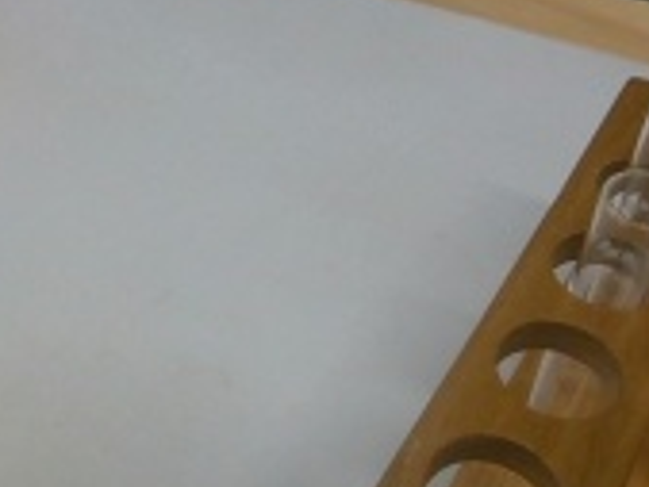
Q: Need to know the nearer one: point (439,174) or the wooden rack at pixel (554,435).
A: The wooden rack at pixel (554,435)
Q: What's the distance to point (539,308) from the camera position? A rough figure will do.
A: 17 centimetres
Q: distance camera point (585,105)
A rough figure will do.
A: 37 centimetres
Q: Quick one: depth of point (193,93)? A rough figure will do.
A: 37 centimetres
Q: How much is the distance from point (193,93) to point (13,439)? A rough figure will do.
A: 19 centimetres
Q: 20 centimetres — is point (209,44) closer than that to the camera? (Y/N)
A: N
